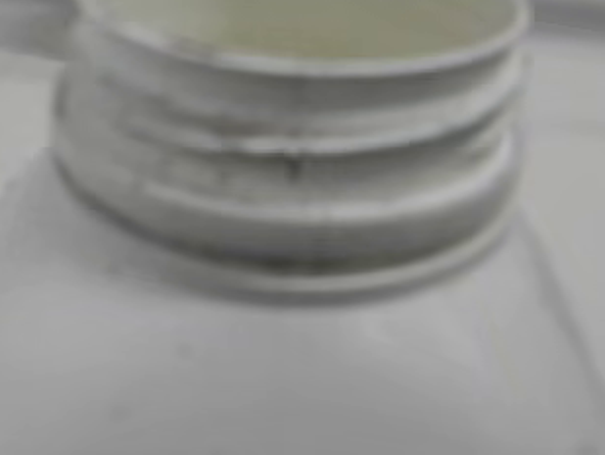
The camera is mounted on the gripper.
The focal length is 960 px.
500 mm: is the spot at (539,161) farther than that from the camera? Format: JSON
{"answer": false}
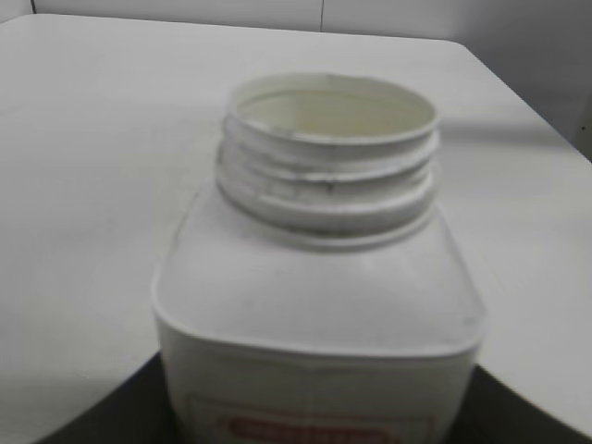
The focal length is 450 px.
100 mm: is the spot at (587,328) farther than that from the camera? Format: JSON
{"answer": true}
